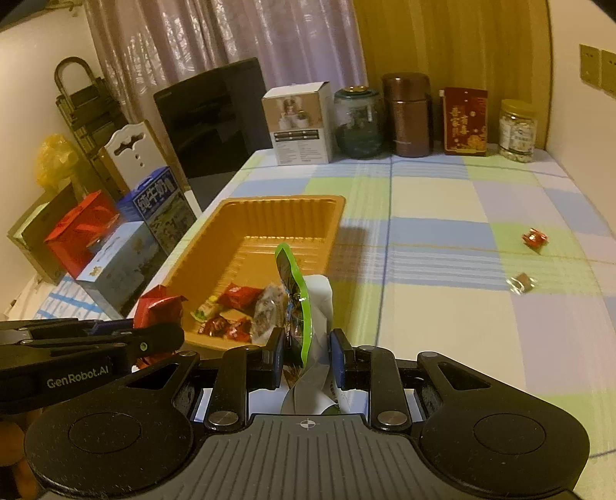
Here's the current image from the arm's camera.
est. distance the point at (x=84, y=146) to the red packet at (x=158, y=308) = 210 centimeters
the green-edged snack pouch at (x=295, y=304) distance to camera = 14 centimeters
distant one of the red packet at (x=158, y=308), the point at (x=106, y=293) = The point at (x=106, y=293)
